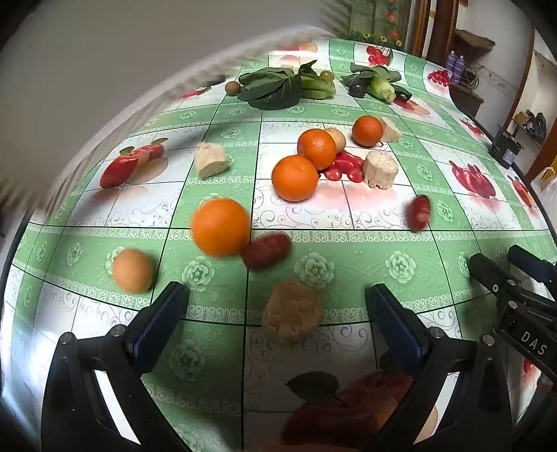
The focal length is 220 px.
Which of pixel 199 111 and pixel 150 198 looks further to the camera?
pixel 199 111

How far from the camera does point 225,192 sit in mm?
157

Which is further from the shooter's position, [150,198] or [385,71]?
[385,71]

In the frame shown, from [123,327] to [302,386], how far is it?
0.278ft

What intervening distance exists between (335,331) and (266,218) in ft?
0.270

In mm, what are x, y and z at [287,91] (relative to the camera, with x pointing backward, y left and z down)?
(-237, -12, -169)

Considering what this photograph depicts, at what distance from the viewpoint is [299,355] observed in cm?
9.3

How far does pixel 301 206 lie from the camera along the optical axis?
14.9 centimetres

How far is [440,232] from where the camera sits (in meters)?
0.138

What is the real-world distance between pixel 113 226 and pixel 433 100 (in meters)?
0.620

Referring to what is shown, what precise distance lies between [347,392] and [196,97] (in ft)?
1.245

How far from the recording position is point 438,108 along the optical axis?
32.4cm

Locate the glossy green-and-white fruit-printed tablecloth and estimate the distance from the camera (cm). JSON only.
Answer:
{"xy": [351, 279], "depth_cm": 11.9}

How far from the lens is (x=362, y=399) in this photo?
0.249ft

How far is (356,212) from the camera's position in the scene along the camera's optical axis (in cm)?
14.6

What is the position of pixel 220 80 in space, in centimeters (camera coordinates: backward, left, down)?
(-31.6, 10.3, -25.9)

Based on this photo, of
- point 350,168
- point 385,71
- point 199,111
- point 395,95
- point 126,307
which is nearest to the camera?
point 126,307

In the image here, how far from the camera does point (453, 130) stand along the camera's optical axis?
0.260 meters
